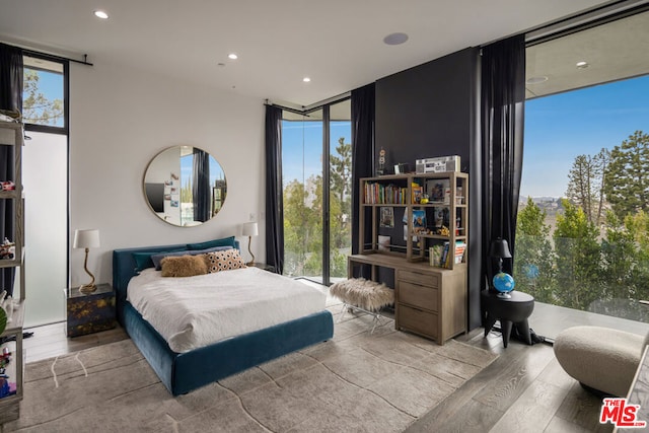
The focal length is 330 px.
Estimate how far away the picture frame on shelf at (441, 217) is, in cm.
360.4
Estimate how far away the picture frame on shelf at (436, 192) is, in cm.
356.4
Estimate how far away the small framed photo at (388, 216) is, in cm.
423.0
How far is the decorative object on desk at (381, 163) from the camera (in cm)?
406.8
